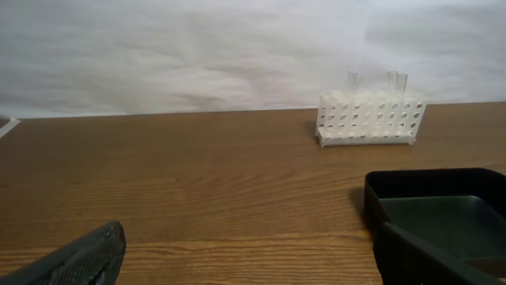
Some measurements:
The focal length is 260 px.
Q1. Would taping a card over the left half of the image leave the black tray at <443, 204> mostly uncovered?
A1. yes

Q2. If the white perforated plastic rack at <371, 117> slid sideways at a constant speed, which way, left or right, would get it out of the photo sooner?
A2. right

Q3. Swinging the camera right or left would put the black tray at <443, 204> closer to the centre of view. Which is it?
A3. right

